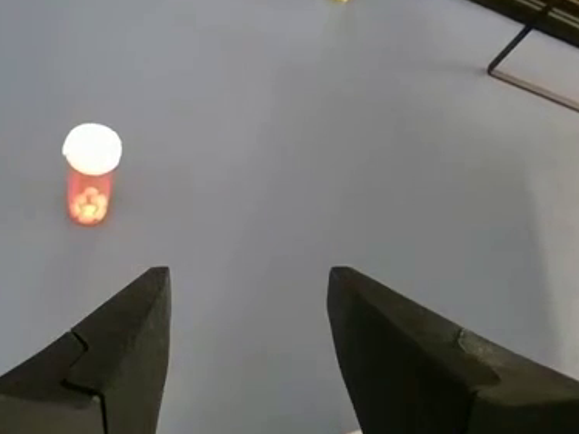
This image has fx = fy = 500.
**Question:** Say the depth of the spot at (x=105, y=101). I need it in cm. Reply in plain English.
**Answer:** It's about 32.6 cm away.

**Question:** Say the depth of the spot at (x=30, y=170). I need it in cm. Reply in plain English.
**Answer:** It's about 27.8 cm away.

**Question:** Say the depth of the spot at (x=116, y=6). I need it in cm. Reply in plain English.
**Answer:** It's about 37.7 cm away.

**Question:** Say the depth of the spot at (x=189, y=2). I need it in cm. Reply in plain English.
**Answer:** It's about 41.1 cm away.

